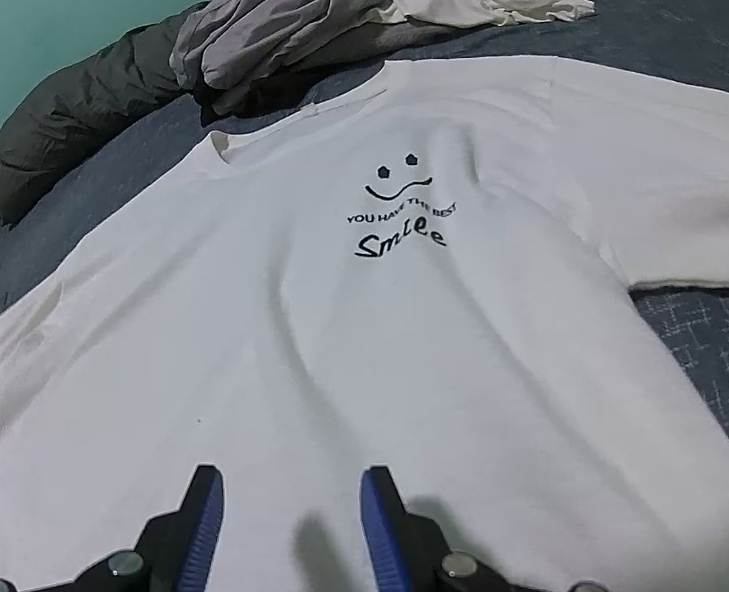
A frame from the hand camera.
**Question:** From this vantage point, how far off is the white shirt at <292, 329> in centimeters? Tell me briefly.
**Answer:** 19.7 cm from the camera.

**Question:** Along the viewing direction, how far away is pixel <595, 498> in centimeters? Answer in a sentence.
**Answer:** I'd say 10.7 cm.

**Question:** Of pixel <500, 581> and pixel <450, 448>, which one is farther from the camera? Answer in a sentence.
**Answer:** That would be pixel <450, 448>.

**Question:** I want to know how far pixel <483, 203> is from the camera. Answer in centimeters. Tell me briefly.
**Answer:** 20.7 cm or so.

